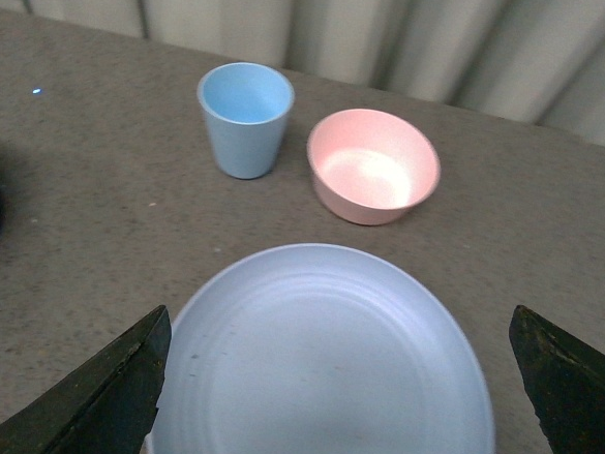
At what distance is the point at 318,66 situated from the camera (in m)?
0.50

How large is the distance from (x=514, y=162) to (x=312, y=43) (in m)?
0.27

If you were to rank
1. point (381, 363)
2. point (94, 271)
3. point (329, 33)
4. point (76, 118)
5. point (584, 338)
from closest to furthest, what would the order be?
1. point (381, 363)
2. point (94, 271)
3. point (584, 338)
4. point (76, 118)
5. point (329, 33)

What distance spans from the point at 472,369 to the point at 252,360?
15.2 cm

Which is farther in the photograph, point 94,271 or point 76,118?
point 76,118

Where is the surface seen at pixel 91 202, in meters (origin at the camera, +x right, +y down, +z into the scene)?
(-0.184, -0.022, 0.356)

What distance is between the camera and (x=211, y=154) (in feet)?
1.31

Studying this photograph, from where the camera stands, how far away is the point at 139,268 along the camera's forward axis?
0.33 meters

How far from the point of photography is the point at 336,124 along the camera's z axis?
1.286 ft

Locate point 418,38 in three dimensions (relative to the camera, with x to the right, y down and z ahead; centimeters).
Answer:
(13.2, -21.5, 46.7)

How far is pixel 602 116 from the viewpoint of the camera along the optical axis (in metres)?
0.49

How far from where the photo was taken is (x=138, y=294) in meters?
0.32

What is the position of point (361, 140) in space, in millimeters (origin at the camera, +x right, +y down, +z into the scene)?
(59, -87, 411)

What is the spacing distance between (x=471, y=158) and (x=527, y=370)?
39.1 centimetres

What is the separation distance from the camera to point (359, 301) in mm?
323

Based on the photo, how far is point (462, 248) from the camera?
14.81 inches

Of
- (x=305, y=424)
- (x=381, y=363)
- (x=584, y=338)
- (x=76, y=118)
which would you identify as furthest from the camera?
(x=76, y=118)

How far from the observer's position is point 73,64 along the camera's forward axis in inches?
17.65

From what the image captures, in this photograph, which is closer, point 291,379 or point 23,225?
point 291,379

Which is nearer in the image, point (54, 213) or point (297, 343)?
point (297, 343)

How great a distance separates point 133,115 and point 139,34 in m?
0.14

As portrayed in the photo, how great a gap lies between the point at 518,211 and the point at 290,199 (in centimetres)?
23.0

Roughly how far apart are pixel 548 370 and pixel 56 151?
42.1 centimetres
